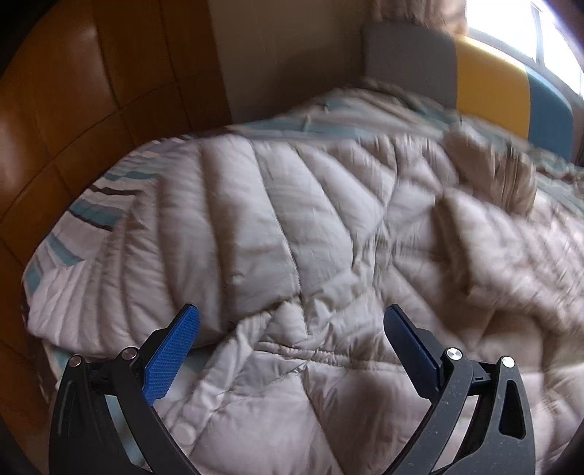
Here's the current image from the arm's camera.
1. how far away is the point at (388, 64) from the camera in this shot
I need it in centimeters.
58.3 cm
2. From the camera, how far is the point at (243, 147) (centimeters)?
16.5 cm
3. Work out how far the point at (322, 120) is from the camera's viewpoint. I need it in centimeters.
44.7 cm
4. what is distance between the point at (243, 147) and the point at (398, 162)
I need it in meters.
0.157 m
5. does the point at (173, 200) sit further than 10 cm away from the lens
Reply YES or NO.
YES
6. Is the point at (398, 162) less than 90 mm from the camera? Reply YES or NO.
NO
